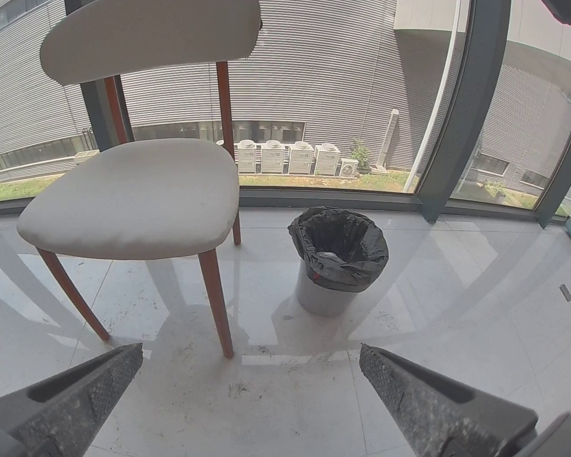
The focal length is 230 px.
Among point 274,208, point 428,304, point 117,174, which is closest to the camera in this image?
point 117,174

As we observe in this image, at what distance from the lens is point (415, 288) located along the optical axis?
2.596 ft

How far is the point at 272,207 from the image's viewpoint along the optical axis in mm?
1035

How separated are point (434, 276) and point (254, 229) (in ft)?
2.476

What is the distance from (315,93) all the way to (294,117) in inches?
4.97

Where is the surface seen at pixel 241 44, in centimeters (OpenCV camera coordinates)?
(-6.4, -32.9, 34.0)

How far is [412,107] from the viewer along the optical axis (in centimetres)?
89.6

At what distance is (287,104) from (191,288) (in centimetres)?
76.0

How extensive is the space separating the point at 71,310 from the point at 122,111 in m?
0.760

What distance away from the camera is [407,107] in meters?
0.895

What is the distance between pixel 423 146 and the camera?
1.026 meters

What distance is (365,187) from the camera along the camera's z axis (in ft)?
3.748

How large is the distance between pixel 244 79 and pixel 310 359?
936mm

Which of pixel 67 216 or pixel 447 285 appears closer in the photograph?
pixel 67 216

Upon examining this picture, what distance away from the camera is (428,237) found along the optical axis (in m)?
1.032

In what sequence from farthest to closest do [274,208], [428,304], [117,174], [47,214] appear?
1. [274,208]
2. [428,304]
3. [117,174]
4. [47,214]

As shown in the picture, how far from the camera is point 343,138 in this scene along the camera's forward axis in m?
0.961

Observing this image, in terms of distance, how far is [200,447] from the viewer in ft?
1.158

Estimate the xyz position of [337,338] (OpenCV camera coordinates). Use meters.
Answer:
(0.155, 0.309, 0.618)

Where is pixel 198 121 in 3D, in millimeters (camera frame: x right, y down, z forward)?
(-330, -432, 821)

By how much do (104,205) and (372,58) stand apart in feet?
3.245

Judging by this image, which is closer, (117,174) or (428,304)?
(117,174)

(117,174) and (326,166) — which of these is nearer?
(117,174)
